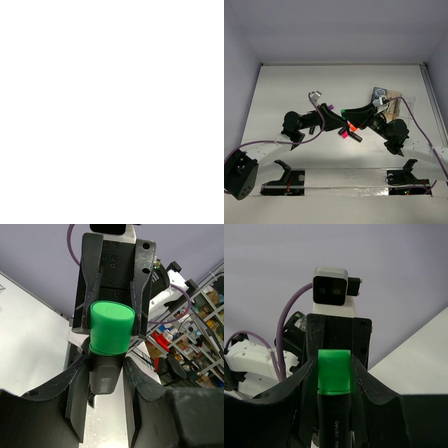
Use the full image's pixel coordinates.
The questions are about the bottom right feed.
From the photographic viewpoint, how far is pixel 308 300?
66.9cm

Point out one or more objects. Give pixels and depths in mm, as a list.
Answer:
- green cap [334, 371]: 135 mm

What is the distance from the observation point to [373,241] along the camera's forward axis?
0.642 meters

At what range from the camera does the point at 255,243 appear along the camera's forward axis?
610 millimetres

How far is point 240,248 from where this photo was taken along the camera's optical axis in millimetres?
611

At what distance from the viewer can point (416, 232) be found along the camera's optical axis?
0.643 m

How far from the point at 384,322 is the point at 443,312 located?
227 mm

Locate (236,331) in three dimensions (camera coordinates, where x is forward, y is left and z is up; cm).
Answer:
(68.0, 36.3, 1.8)

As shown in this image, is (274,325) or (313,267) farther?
(274,325)

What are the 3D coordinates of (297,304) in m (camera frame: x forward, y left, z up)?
(0.668, 0.138, 0.113)

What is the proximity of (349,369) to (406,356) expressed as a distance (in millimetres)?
556

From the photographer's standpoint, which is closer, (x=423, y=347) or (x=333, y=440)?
(x=333, y=440)

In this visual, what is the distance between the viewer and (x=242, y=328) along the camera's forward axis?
679 millimetres

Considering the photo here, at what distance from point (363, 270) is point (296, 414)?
66.2cm

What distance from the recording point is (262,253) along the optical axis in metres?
0.619

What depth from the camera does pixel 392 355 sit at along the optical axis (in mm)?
698

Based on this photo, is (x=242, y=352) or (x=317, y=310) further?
(x=242, y=352)

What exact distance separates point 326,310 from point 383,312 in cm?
52.7
